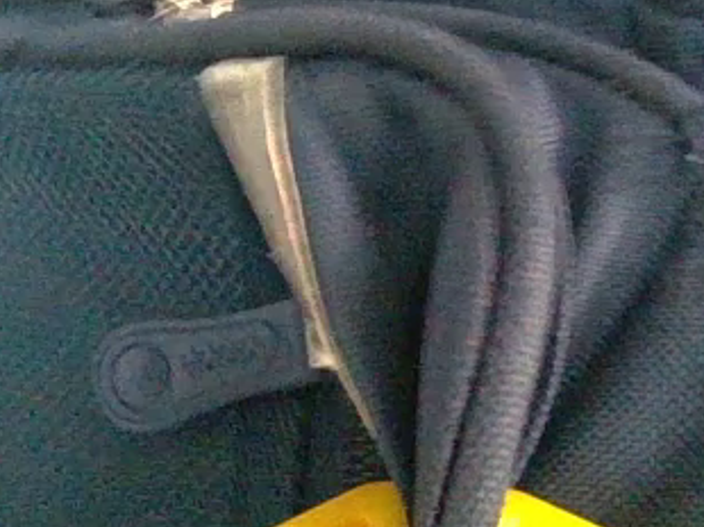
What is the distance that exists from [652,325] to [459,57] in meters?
0.04

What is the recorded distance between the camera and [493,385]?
0.252 ft

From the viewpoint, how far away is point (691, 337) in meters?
0.10

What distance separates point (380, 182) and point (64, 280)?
0.05 meters

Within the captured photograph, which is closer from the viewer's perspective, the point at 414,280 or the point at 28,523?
the point at 414,280

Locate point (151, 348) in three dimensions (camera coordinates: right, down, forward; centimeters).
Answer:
(-2.5, 1.0, 11.5)

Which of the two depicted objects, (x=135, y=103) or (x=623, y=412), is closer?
(x=623, y=412)

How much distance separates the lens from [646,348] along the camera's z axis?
0.316 feet

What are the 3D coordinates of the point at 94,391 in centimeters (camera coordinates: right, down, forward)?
(-3.3, 1.6, 11.9)

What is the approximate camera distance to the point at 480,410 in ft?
0.25

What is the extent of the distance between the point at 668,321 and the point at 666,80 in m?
0.03

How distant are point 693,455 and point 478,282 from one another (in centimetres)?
3.2

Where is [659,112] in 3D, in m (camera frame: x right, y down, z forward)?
(0.038, -0.019, 0.107)

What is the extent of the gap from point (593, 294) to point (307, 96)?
0.04 m

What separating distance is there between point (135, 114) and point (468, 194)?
2.02 inches

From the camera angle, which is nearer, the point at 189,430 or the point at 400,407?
the point at 400,407

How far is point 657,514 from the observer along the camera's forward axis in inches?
3.63

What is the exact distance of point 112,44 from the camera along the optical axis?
12.2 cm

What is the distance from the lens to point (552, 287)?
0.268 feet

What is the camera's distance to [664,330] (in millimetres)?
97

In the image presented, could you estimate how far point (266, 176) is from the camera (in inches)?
4.11
